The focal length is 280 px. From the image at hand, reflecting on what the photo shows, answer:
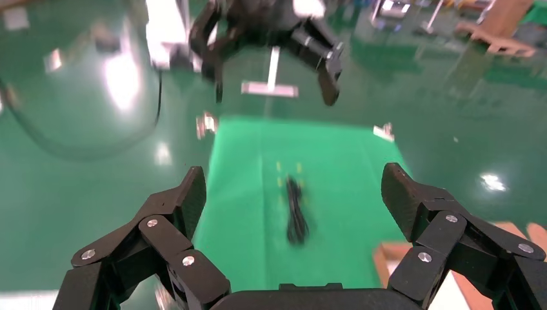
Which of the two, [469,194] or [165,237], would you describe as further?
[469,194]

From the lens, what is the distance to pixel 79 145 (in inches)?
26.67

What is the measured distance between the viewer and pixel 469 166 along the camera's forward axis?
32.95 inches

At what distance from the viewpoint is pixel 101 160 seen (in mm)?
656

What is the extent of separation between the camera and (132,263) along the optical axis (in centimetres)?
9.3

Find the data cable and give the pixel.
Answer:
(295,212)

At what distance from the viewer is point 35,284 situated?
45.5 cm

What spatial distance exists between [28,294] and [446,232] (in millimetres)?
601

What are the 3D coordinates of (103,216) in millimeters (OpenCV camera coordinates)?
(-345, 116, 560)

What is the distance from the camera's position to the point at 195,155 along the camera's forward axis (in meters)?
0.71

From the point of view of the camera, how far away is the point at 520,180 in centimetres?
82.2

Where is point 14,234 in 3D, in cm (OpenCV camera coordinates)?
(-47.5, 13.9, 50.8)

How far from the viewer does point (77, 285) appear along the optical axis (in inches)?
2.95

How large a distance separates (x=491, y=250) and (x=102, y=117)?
2.843 ft

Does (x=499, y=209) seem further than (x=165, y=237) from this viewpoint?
Yes

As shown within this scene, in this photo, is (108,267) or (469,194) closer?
(108,267)

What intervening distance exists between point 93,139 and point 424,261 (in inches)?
31.50

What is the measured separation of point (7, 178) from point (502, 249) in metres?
0.81
